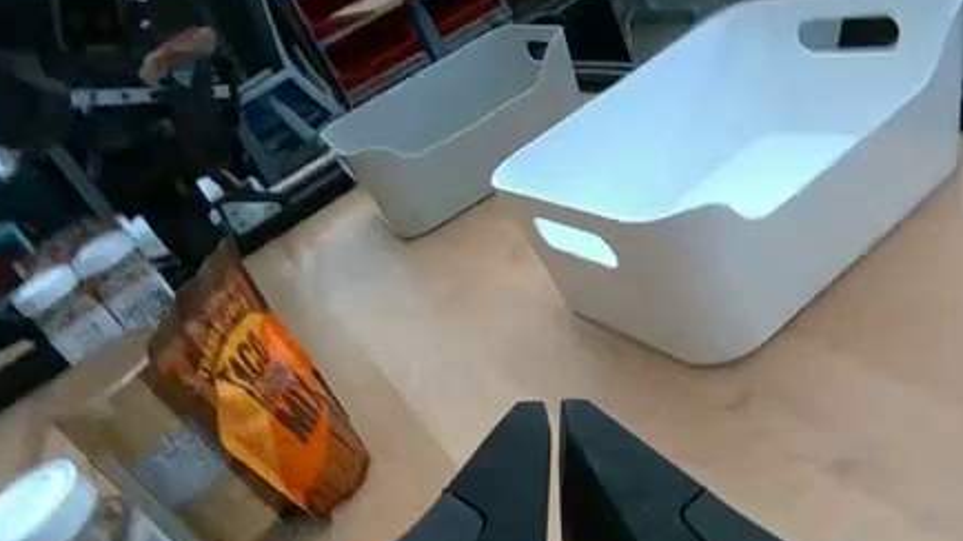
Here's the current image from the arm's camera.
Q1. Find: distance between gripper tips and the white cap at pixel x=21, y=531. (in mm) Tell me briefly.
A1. approx 200 mm

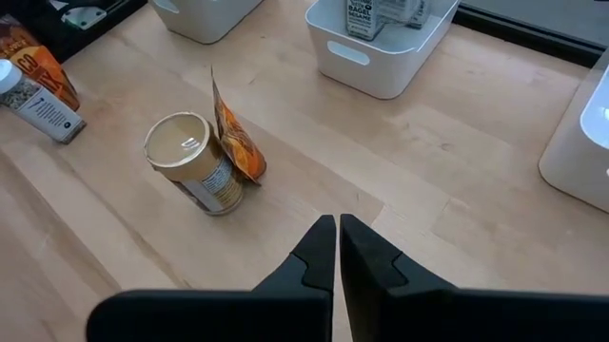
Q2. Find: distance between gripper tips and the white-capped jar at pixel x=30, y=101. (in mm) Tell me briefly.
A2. approx 434 mm

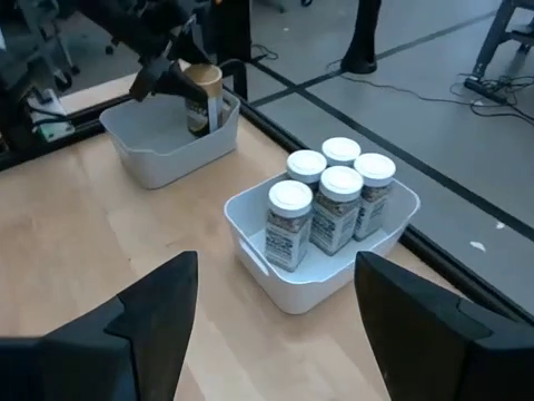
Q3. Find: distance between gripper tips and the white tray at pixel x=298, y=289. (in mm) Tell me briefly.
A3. approx 253 mm

